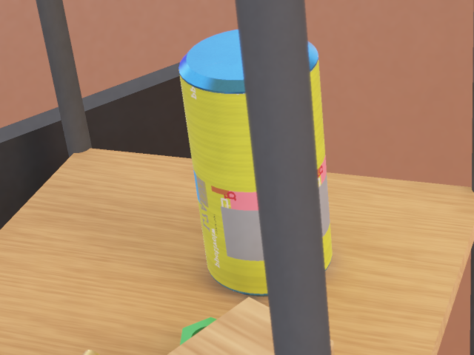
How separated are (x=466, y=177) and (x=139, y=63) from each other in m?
1.261

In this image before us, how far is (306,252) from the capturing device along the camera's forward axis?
0.886ft

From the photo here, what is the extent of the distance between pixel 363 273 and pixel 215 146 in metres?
0.111

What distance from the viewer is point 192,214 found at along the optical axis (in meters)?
0.615

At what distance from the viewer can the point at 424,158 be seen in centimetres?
280.8

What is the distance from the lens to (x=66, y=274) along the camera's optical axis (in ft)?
1.890

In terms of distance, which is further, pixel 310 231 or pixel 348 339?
pixel 348 339

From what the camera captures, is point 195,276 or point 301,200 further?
point 195,276

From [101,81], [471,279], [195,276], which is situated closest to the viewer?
[195,276]

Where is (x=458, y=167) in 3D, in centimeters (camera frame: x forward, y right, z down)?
(275.2, 57.0, -2.6)

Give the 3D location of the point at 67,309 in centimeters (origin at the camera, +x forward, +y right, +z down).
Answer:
(54.9, -8.7, 6.8)

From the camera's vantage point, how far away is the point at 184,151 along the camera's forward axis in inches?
31.23

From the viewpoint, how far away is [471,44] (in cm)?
337.3

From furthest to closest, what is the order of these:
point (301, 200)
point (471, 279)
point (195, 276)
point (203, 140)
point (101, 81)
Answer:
point (101, 81)
point (471, 279)
point (195, 276)
point (203, 140)
point (301, 200)

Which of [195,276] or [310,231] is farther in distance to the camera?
[195,276]

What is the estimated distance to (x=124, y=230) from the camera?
60.8 centimetres

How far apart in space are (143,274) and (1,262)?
3.31 inches

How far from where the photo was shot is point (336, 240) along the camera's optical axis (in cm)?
57.7

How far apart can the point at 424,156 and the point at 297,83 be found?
8.581ft

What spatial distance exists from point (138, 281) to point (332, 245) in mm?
105

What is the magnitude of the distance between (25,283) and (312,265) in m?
0.330

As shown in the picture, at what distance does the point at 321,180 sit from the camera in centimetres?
52.2

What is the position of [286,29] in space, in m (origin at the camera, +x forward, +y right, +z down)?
(0.239, 0.011, -0.033)
